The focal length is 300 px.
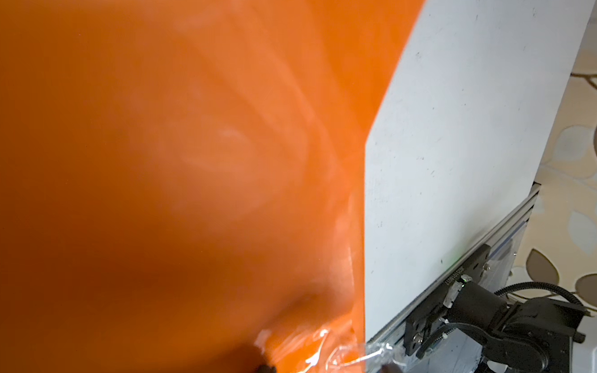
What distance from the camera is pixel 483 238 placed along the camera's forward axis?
41.1 centimetres

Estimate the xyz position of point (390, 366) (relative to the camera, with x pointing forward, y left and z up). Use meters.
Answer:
(0.084, -0.028, -0.051)

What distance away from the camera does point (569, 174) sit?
18.86 inches

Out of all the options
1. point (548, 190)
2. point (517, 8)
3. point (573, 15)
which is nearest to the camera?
point (517, 8)

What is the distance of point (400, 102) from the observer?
19.5 centimetres

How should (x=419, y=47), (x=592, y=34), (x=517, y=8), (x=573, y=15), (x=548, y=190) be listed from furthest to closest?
(x=548, y=190)
(x=592, y=34)
(x=573, y=15)
(x=517, y=8)
(x=419, y=47)

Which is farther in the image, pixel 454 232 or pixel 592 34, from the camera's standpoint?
pixel 592 34

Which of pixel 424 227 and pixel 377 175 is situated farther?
pixel 424 227

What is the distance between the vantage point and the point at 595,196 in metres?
0.457

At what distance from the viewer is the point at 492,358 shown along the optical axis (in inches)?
12.26

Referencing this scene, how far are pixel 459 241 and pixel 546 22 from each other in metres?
0.236

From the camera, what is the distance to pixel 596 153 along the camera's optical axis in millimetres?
442

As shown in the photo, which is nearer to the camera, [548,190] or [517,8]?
[517,8]

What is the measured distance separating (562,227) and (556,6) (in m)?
0.400

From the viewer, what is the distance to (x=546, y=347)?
0.898ft

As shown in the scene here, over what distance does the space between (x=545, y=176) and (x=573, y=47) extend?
9.24 inches

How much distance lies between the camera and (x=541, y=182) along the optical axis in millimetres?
516

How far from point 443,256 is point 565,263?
1.286 ft

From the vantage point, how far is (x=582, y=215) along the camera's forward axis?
47.8cm

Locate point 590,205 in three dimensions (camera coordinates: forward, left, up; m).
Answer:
(0.466, -0.507, -0.031)

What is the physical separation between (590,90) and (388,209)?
18.16 inches

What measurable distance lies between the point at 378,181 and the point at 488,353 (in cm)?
27.2

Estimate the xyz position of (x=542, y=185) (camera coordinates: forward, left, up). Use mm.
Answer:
(518, -460, 2)
